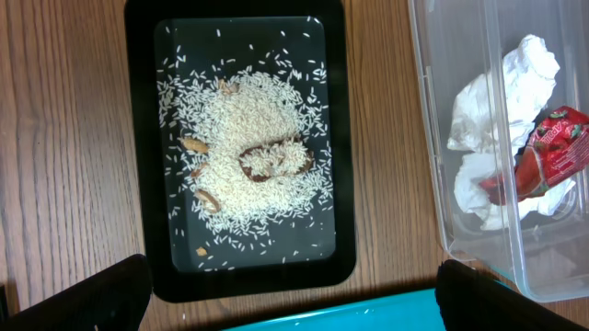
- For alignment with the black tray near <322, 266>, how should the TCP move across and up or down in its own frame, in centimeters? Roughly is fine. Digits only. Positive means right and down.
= +3, +16
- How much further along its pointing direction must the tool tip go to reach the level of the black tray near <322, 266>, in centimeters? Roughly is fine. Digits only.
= 16
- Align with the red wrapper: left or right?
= right
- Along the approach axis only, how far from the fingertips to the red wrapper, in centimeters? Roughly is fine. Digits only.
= 20
